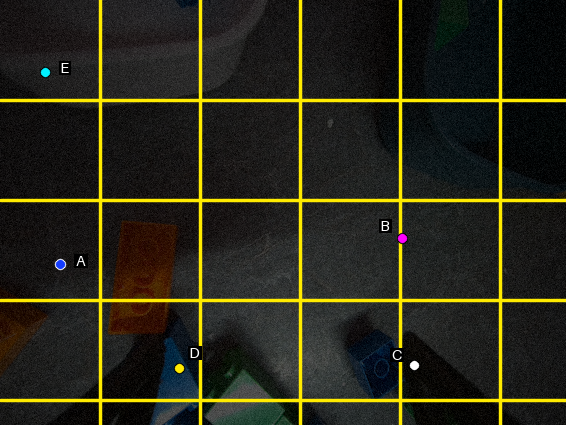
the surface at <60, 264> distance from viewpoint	150 mm
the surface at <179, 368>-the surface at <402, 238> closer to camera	The surface at <179, 368>
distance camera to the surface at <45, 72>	101 mm
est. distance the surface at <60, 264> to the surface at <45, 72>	107 mm
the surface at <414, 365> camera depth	85 mm
